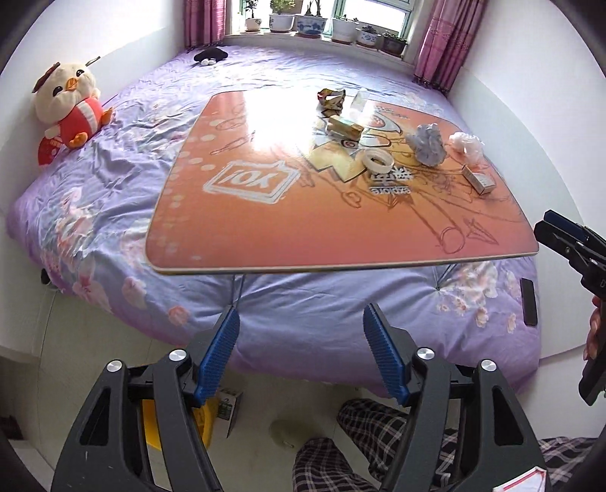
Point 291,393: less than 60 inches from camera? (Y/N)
Y
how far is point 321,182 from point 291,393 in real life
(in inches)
Around 30.5 inches
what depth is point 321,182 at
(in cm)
Around 23.6 centimeters
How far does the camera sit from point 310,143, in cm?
Around 27.4 centimeters
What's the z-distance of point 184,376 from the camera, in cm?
Around 6.7 centimeters
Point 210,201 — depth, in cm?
Around 20.8 centimeters
